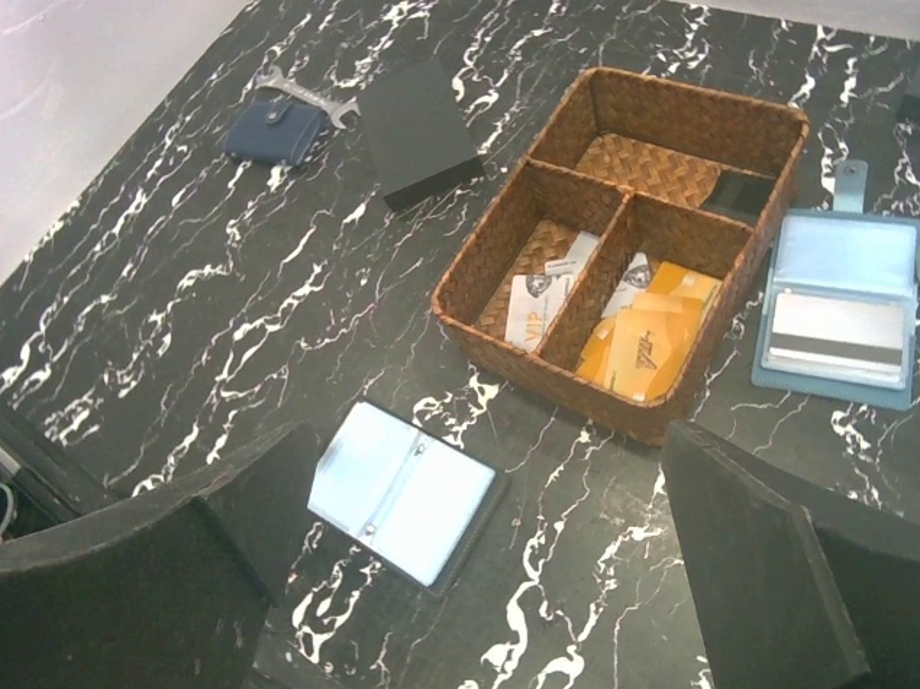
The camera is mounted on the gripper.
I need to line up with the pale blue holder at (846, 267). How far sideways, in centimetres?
right: 27 cm
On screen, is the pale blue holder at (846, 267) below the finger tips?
no
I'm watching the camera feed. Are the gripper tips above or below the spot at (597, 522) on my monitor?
above
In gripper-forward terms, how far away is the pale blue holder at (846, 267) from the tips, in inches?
11 in
